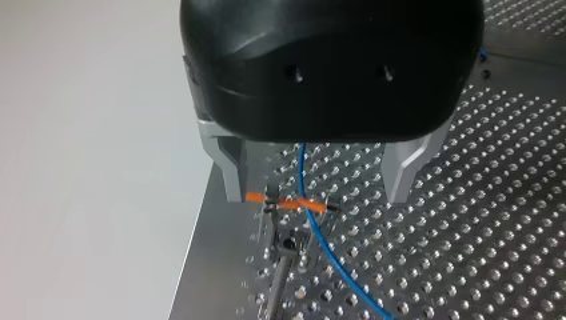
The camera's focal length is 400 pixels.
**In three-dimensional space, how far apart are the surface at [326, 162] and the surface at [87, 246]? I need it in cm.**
~21.7 centimetres

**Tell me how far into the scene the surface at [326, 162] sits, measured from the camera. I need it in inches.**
~15.3 inches

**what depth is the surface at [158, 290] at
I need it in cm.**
~30.5 centimetres

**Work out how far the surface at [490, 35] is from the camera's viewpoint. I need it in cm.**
~53.5 centimetres

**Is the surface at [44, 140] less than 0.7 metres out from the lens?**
yes

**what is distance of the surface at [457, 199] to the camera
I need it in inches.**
~14.9 inches

